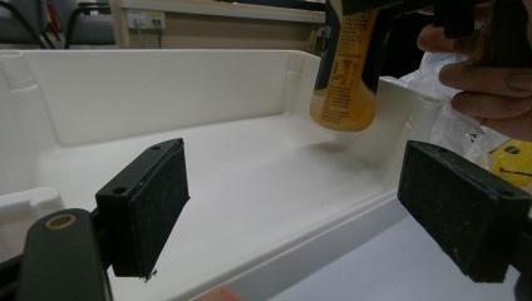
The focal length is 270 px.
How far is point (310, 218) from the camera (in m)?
0.206
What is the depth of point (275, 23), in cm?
168.9
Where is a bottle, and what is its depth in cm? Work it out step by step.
Pixel: (356, 33)
Opposite edges: (322, 61), (379, 70)
Size in the image = √((379 - 322)² + (70 - 61)²) = 58 px
True size ≈ 4.8 cm
Depth = focal length × true size / size in the image = 270 × 4.8 / 58 = 22.3 cm
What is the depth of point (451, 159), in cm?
8.5
